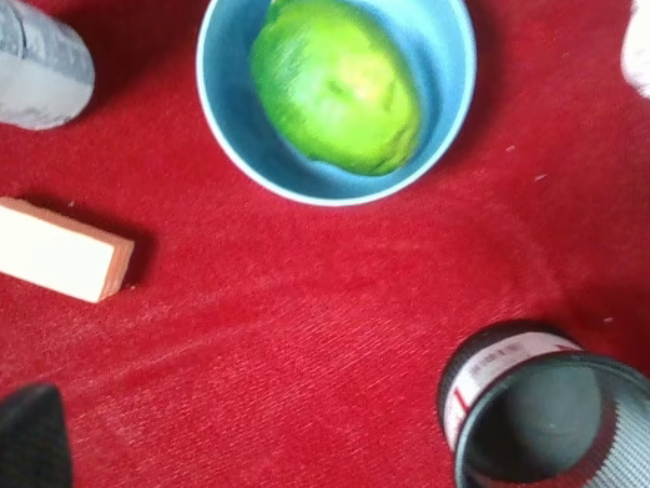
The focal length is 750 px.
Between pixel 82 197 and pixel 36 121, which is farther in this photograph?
pixel 82 197

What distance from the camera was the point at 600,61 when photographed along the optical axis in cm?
36.1

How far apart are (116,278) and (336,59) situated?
0.490 feet

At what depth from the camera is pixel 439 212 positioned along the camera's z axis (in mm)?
369

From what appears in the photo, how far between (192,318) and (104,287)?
0.05 metres

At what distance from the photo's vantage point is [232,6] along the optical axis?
0.32 metres

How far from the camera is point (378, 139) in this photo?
12.26 inches

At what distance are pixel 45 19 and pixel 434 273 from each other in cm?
20.7

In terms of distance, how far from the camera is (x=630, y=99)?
36.2 centimetres

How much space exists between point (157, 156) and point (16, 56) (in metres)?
0.10

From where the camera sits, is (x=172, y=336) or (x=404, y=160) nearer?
(x=404, y=160)

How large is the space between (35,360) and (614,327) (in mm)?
287

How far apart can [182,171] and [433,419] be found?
17.5 cm

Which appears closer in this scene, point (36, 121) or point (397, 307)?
point (36, 121)

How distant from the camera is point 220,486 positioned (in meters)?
0.39

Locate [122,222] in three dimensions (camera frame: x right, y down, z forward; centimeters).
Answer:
(-9.8, -1.0, 37.4)

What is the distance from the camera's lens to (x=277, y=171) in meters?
0.34

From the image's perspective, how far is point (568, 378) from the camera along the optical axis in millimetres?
366

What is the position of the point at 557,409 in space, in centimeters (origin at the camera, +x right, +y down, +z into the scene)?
(11.4, 8.1, 36.8)

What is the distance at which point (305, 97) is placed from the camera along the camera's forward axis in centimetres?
30.6

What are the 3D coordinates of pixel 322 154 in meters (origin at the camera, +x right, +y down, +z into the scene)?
(-0.001, -0.038, 0.321)
